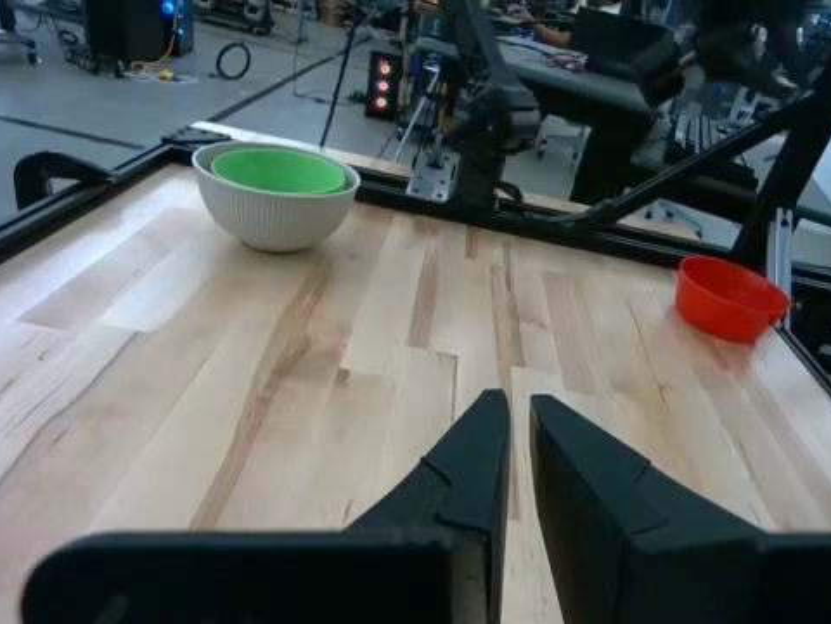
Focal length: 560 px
Input: What is the fingertip distance to the pale white bowl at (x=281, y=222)?
A: 232 mm B: 426 mm
Output: B
